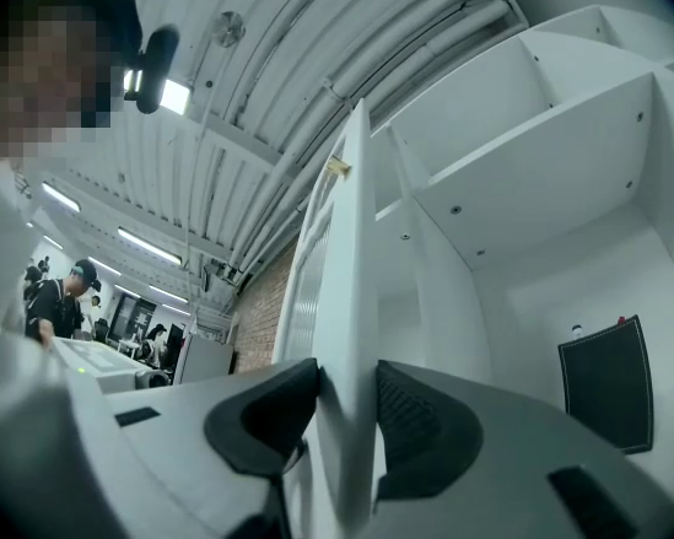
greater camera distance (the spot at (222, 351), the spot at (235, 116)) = The spot at (222, 351)
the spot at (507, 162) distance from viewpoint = 14.2 centimetres
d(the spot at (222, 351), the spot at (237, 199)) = 168.3 centimetres
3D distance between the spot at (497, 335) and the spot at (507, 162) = 27.1 centimetres
